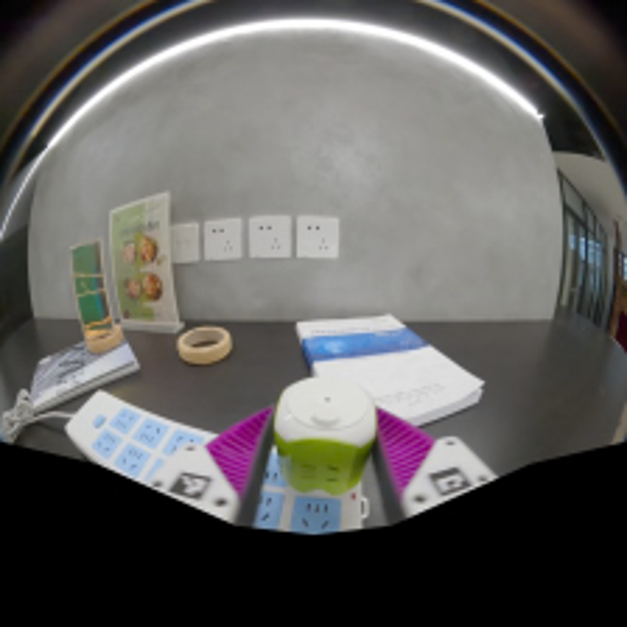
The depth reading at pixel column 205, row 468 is 7.9cm.
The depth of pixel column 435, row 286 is 54.2cm.
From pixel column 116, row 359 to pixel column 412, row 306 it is 65.0cm.
